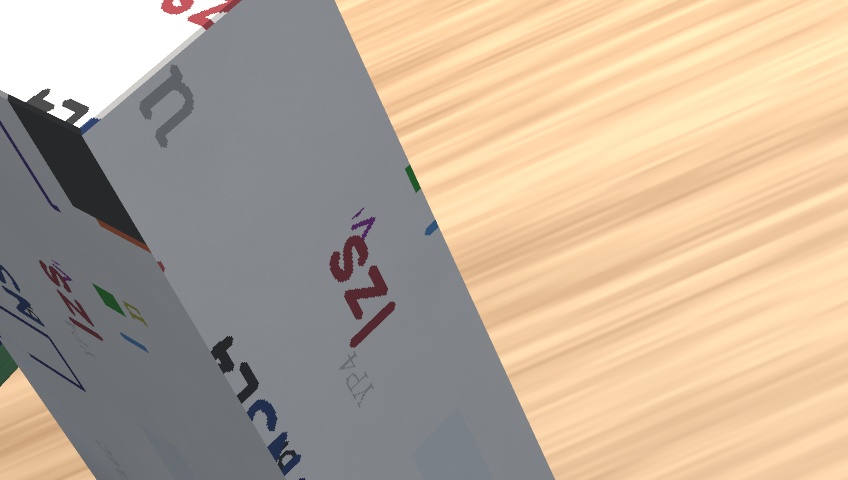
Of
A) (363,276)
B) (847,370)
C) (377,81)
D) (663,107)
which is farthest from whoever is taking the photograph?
(377,81)

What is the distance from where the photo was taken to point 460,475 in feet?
1.520

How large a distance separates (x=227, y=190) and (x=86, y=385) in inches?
5.15

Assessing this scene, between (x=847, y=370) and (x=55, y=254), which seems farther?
(x=847, y=370)

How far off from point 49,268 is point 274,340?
0.067 metres

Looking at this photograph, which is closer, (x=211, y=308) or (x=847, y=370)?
(x=211, y=308)

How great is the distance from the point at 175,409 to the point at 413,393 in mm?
56

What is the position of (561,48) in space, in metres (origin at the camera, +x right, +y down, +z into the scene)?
(0.047, -0.065, 0.675)

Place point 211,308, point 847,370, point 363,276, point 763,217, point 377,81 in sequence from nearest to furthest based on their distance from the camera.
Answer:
point 211,308 < point 363,276 < point 847,370 < point 763,217 < point 377,81

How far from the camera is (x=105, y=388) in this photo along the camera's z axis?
48.9 centimetres

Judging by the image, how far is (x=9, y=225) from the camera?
447 millimetres

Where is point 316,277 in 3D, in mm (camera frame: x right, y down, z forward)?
(-22, 8, 413)

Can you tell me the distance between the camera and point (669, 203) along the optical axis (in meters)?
0.599

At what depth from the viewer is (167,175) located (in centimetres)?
37.8

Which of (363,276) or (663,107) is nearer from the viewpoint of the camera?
(363,276)

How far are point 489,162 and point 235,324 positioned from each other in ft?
0.829

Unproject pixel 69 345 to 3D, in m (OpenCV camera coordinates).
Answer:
(-0.087, 0.026, 0.485)

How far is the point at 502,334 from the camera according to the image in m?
0.583

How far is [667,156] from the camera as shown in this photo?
615mm

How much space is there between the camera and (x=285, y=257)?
1.330 ft

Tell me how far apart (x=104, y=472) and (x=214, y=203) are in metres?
0.196

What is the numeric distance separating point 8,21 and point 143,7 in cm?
3.3

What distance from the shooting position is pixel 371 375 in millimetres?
433
